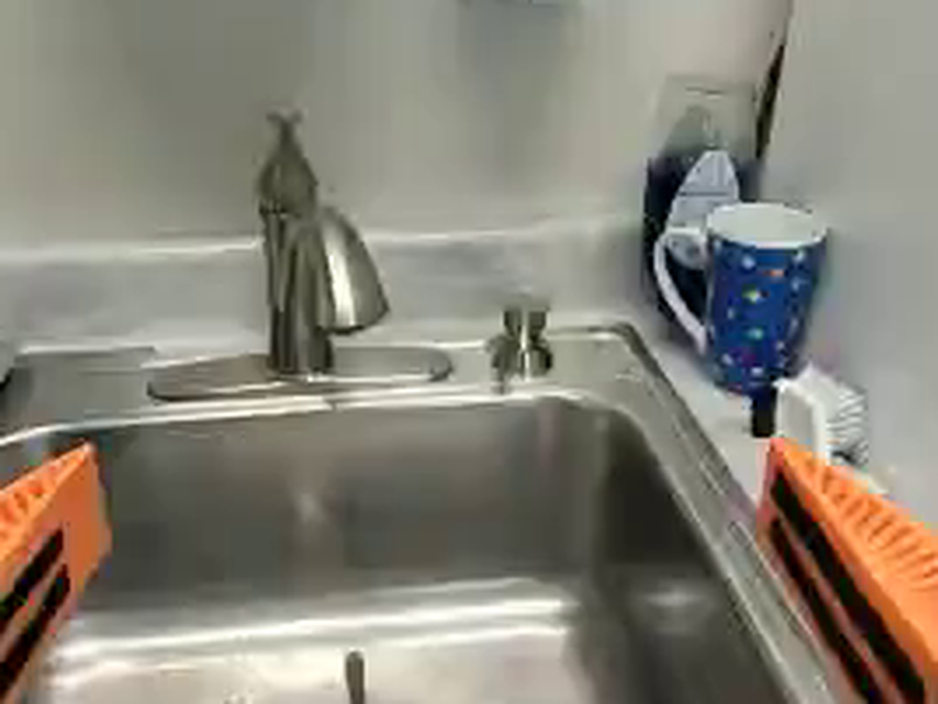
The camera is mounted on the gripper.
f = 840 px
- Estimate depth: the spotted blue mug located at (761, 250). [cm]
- 63.3 centimetres.
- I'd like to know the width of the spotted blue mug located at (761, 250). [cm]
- 12.6 centimetres.
